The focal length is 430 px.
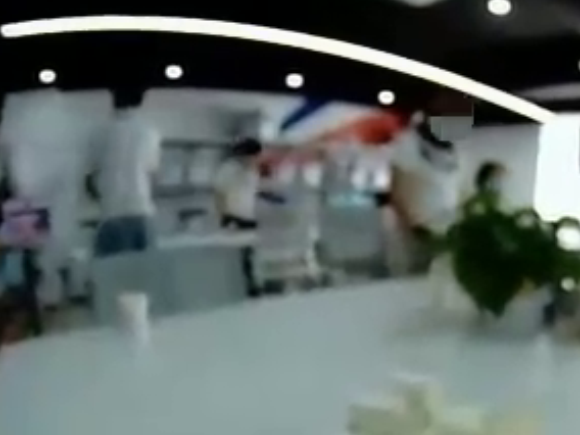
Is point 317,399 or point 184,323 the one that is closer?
point 317,399

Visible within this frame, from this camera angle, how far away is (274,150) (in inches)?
229.04

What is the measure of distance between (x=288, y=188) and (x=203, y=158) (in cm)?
123.3

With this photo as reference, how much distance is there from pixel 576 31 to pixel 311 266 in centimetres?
328.5

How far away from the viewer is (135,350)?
83.7 cm

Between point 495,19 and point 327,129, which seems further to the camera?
point 327,129

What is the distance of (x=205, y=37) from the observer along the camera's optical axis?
497.2cm

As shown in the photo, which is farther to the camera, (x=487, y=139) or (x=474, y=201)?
(x=487, y=139)

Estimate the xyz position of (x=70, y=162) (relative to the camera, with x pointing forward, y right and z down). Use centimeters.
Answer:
(449.8, -251.6, -76.2)

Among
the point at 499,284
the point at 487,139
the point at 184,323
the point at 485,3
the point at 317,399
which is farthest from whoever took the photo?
the point at 487,139

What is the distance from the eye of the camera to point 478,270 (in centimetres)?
83.7

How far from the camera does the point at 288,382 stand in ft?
2.12

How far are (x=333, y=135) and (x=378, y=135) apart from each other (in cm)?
71.4

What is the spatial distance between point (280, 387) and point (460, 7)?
12.769 ft

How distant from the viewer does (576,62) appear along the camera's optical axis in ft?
12.93

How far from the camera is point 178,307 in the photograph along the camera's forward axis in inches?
46.53

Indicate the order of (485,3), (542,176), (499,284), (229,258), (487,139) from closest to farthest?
(499,284) < (229,258) < (485,3) < (542,176) < (487,139)

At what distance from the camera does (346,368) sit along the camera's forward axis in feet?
2.28

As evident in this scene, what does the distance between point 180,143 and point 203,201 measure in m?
0.77

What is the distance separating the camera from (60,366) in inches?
29.86

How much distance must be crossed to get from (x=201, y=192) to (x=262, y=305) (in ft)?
14.29

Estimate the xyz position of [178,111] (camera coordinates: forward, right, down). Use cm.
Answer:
(522.0, -142.2, -135.0)

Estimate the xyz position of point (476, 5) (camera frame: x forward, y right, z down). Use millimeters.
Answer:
(3366, 1463, -2015)
